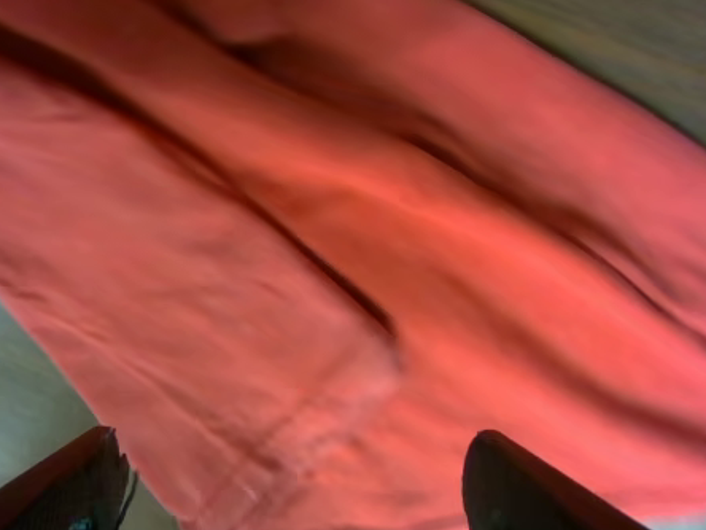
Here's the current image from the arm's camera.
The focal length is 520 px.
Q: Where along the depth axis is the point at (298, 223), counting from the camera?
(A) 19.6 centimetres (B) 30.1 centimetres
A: A
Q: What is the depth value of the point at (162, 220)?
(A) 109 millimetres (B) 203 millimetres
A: B
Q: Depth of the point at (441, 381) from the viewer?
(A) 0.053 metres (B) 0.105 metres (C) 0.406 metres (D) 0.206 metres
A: D
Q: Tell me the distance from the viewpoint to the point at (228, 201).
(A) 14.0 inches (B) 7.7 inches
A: B
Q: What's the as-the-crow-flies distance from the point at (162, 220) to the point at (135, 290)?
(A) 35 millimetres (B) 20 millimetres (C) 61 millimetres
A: A
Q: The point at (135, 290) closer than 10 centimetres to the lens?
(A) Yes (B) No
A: B
